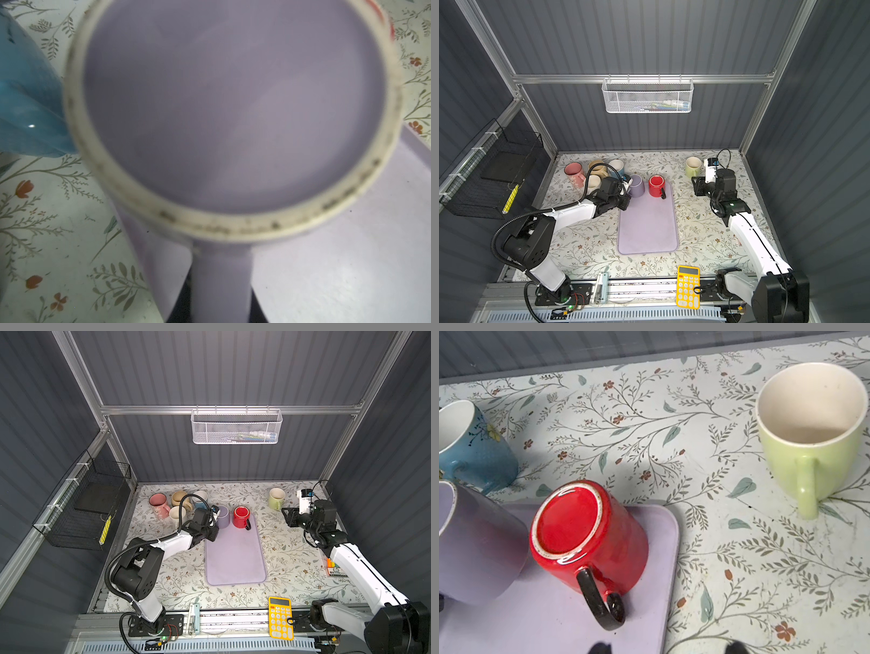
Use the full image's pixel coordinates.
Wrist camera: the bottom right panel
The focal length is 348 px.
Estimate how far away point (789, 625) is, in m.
0.286
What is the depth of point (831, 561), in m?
0.301
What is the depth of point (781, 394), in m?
0.306
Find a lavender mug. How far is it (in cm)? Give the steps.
Location: (458, 541)
Edge pixels: (450, 597), (462, 486)
Span in pixels = √((462 - 450)² + (597 - 486)²) = 112 px
Physical span ≈ 9.2 cm
Distance from the camera = focal length × physical span / span in pixels = 348 × 9.2 / 112 = 28.6 cm
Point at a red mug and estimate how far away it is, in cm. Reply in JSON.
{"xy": [589, 535], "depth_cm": 28.8}
